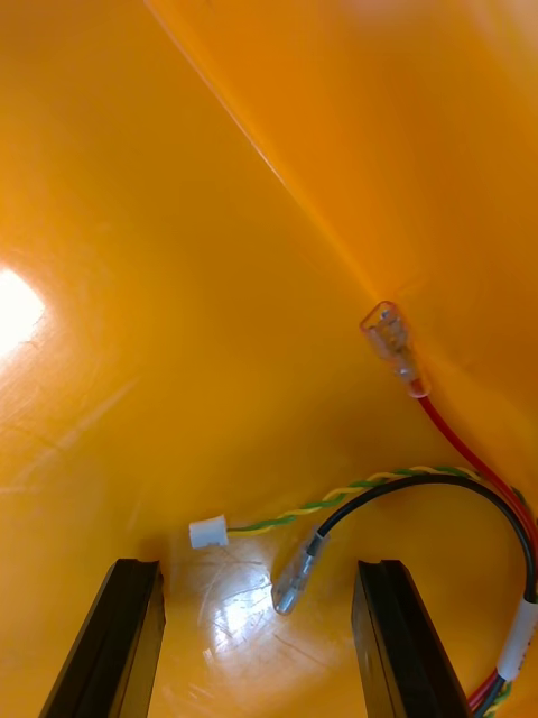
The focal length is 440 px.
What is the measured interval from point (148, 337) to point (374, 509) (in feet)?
0.209

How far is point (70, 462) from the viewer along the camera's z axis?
9.7 centimetres

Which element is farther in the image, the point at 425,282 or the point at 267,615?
the point at 267,615

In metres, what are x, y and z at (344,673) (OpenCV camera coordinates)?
(0.022, 0.082, 0.114)

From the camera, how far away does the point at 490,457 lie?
9.7 cm

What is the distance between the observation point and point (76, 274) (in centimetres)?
8.7

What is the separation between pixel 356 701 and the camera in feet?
0.382

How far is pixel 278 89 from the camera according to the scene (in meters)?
0.079

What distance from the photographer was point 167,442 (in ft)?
0.316

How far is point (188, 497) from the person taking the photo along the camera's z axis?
10.0 centimetres

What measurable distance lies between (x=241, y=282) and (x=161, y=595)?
3.00 inches

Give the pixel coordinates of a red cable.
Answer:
(448, 433)

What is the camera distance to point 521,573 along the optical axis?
0.106m

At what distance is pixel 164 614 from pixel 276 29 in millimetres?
126

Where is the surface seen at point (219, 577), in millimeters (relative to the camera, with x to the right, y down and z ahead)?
(-10, 52, 105)

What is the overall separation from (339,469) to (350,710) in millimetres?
72

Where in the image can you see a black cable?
(296,574)

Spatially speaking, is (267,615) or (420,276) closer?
(420,276)
